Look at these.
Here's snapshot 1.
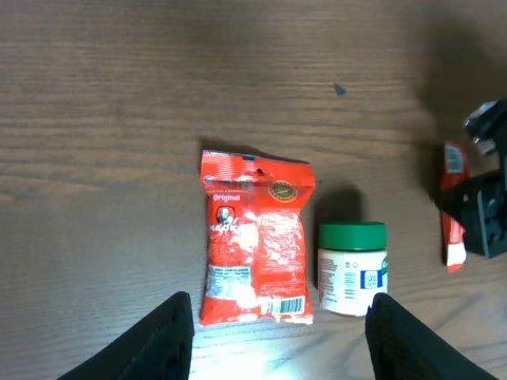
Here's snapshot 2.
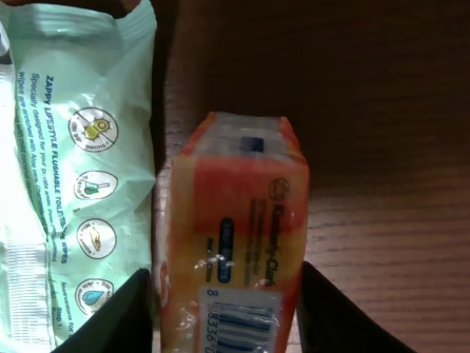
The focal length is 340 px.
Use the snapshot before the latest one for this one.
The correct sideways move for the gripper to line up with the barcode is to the right.
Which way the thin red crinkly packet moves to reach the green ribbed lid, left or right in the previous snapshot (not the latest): right.
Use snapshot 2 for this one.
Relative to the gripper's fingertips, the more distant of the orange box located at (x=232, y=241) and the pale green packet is the pale green packet.
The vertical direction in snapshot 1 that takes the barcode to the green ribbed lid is up.
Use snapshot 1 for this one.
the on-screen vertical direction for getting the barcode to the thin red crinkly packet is up
